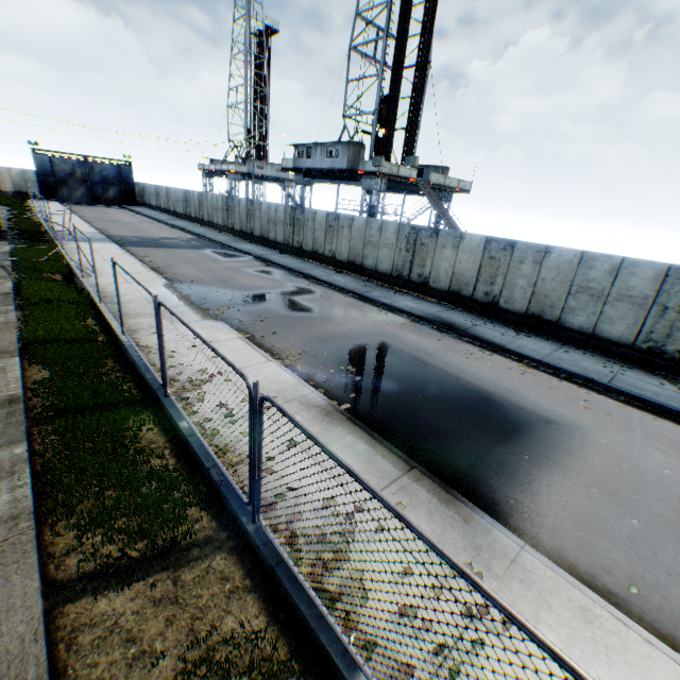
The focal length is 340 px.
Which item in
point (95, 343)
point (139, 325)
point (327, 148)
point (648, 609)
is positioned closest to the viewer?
point (648, 609)

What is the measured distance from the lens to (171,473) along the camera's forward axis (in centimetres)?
544

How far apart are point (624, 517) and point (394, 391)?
485 cm

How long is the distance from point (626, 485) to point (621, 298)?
8071mm

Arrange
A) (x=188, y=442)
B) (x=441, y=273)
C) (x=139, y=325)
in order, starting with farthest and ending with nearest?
(x=441, y=273) → (x=139, y=325) → (x=188, y=442)

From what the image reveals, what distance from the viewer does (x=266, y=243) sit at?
2830 cm

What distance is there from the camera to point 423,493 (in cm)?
548

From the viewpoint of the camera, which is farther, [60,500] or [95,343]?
[95,343]

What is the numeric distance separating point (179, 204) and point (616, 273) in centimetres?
4419

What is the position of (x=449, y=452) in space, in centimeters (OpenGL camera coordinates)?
(220, -224, -680)

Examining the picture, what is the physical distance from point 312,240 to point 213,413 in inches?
744

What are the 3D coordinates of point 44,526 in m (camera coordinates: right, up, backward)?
(-3.92, -2.47, -4.51)

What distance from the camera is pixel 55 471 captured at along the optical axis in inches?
208

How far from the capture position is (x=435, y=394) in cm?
885

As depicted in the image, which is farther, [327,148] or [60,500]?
[327,148]

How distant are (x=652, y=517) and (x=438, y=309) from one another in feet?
35.8

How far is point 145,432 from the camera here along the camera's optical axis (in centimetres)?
636

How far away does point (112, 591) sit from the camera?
3.86m

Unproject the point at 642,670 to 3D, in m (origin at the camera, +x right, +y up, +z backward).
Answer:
(3.17, -3.47, -3.57)

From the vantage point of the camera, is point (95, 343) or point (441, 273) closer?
point (95, 343)

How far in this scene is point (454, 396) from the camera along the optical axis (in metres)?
8.86

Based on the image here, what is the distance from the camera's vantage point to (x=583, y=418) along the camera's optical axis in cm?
855

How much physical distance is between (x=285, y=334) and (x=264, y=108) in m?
53.9
